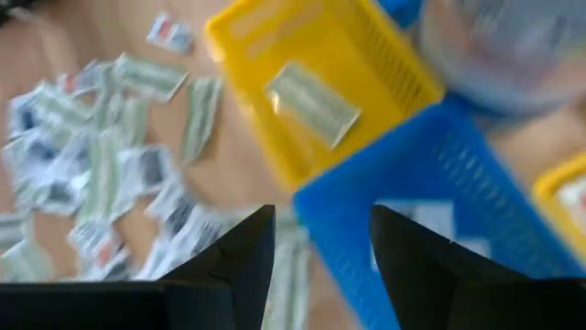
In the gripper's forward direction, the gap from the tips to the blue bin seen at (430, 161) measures 11 centimeters.
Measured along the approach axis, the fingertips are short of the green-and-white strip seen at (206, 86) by 19 centimeters.
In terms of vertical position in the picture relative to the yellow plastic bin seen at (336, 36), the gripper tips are further down.
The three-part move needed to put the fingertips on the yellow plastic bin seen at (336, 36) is 2 centimeters right, 7 centimeters up and 19 centimeters forward.
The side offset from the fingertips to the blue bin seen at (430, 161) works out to 9 centimeters right.
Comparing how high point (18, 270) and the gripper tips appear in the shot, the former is lower.
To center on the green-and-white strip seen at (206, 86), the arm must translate left.
